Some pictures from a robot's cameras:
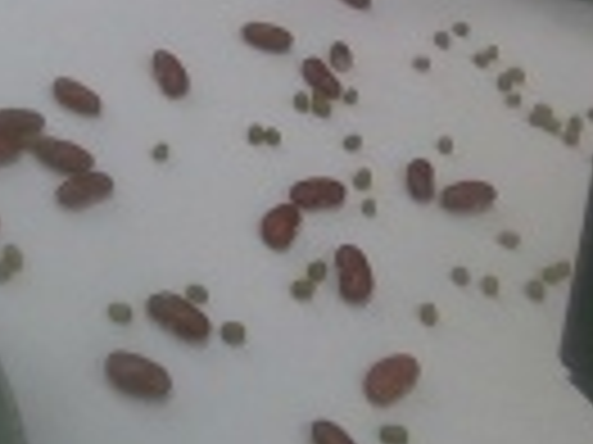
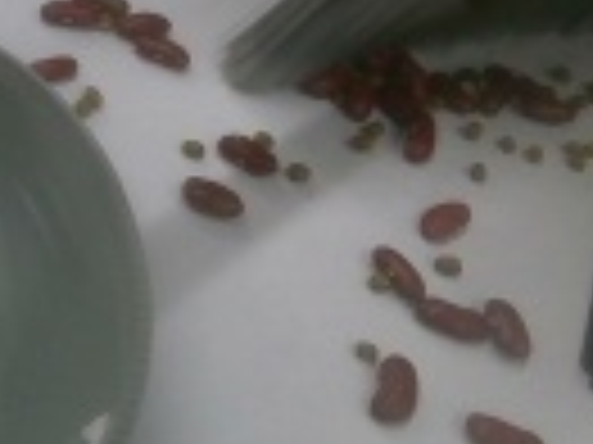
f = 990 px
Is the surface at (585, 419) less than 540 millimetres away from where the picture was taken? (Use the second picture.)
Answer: yes
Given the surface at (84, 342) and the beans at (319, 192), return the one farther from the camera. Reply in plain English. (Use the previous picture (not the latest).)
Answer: The beans at (319, 192) is the more distant one.
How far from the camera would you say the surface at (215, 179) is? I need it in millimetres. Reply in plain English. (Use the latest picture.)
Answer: 246 millimetres, roughly.
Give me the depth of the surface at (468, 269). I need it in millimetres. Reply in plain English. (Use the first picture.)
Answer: Its depth is about 275 millimetres.
